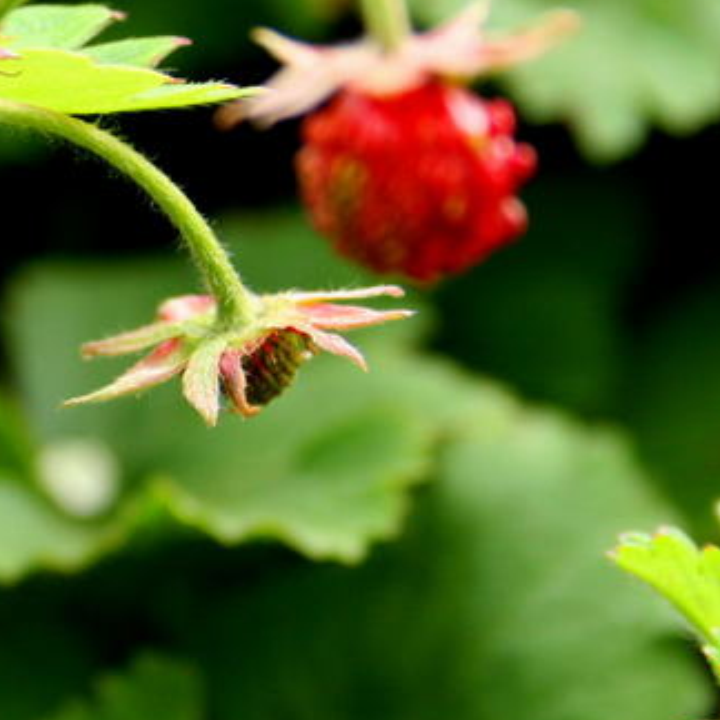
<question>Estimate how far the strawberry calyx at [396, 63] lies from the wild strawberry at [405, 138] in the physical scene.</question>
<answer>0.4 cm</answer>
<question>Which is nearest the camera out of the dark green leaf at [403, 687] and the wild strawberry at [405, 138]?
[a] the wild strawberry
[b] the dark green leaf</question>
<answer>a</answer>
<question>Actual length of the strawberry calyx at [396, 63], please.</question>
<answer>1.8 cm</answer>
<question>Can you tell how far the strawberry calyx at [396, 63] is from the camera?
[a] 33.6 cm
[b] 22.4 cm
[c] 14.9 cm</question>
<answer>c</answer>
